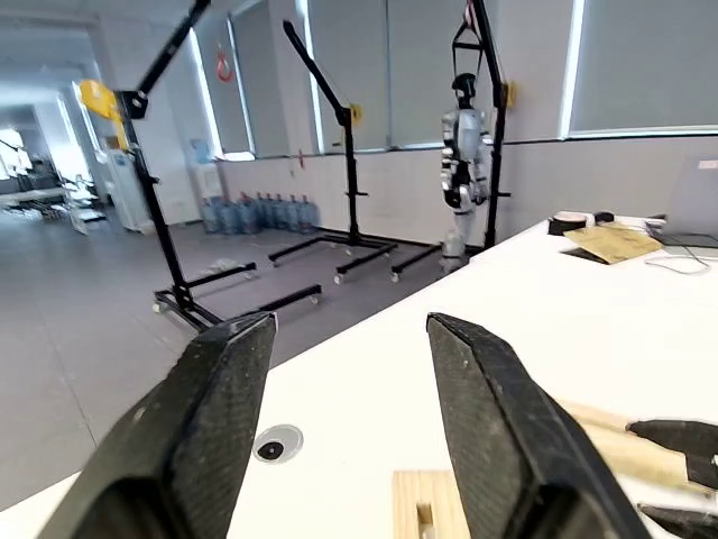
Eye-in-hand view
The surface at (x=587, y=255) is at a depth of 79.3 cm.
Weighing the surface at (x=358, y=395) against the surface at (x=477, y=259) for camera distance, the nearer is the surface at (x=358, y=395).
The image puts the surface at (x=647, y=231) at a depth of 87.5 cm.
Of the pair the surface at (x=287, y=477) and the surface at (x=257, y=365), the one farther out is the surface at (x=287, y=477).
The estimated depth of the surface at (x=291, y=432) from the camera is 36.7 cm.
